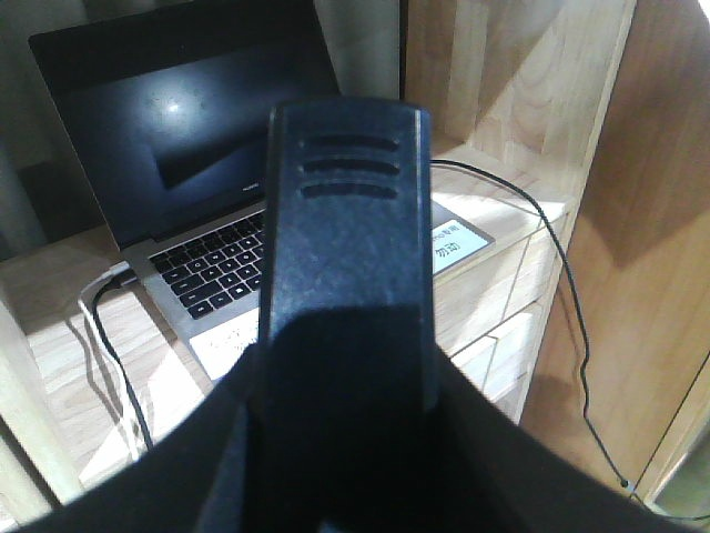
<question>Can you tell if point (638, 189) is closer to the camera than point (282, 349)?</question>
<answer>No</answer>
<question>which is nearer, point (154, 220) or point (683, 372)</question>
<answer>Measured from the camera, the closer of point (154, 220) and point (683, 372) is point (154, 220).</answer>
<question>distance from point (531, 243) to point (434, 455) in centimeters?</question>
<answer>The distance from point (531, 243) to point (434, 455) is 59.4 cm.</answer>
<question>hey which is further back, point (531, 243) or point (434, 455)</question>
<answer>Between point (434, 455) and point (531, 243), the one that lies farther from the camera is point (531, 243).</answer>
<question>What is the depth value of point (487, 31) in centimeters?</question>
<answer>The distance between the lens and point (487, 31) is 66.5 cm.</answer>
